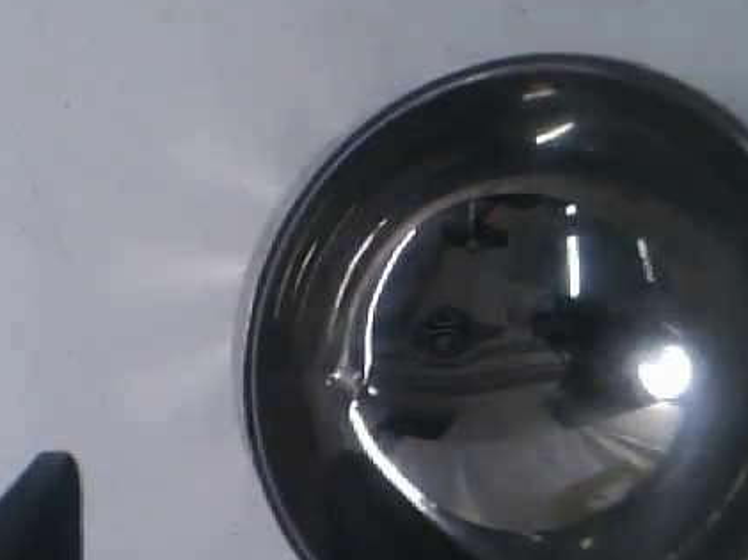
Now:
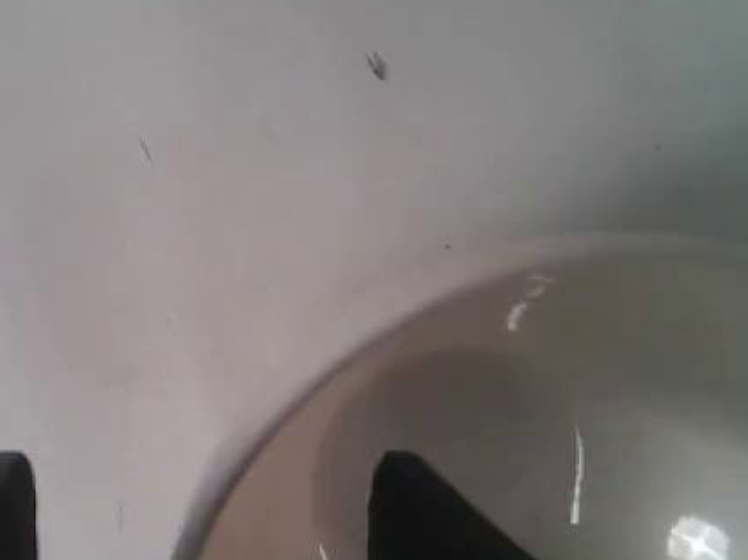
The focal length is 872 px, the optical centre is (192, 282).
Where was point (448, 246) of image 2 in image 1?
out of view
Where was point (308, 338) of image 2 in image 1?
out of view
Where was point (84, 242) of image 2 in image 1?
out of view
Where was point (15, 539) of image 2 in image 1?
on the gripper
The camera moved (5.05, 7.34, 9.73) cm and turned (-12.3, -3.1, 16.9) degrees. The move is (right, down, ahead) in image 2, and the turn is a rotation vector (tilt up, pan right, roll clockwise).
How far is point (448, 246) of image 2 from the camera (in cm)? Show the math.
Same point in image 1: out of view, so can't triangulate
Depth by eye ≈ 15.7 cm
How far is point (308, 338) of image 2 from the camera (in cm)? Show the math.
Same point in image 1: out of view, so can't triangulate
Depth by eye ≈ 15.8 cm
